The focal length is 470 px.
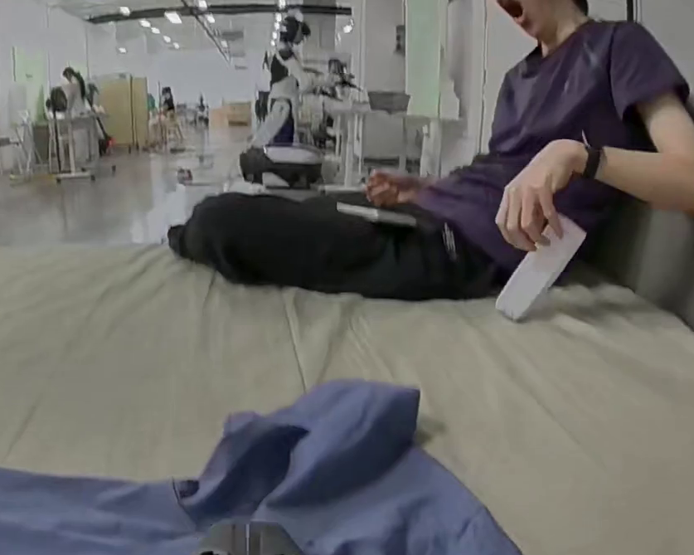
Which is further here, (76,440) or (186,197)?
(186,197)

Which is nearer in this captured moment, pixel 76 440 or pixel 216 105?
pixel 76 440

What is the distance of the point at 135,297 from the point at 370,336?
328 millimetres

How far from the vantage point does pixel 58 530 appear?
0.23 meters

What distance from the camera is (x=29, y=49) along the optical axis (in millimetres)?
5384

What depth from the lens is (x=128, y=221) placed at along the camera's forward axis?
311.8cm

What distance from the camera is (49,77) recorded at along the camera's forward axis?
5.74m

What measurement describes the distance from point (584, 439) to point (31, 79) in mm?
7661

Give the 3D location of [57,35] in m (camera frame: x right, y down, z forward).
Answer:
(-4.199, -3.904, 5.718)

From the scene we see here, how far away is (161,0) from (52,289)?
7273mm

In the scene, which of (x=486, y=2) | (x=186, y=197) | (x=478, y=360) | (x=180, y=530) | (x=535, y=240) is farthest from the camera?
(x=186, y=197)

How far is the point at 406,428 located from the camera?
1.182 feet

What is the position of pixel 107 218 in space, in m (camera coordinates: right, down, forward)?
(-1.795, -0.483, 3.244)

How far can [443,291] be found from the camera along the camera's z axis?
68.0cm

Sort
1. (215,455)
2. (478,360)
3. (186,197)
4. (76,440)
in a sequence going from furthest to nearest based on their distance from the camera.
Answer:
(186,197)
(478,360)
(76,440)
(215,455)

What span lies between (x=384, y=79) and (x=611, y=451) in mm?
5659

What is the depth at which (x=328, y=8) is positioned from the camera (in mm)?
6306

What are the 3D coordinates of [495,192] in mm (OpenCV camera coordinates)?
(243, -138, 745)

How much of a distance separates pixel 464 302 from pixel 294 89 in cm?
363.9

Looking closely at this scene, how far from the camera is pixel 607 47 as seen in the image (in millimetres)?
637

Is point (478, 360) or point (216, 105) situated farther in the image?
point (216, 105)

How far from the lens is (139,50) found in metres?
6.11

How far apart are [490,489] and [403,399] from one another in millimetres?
98
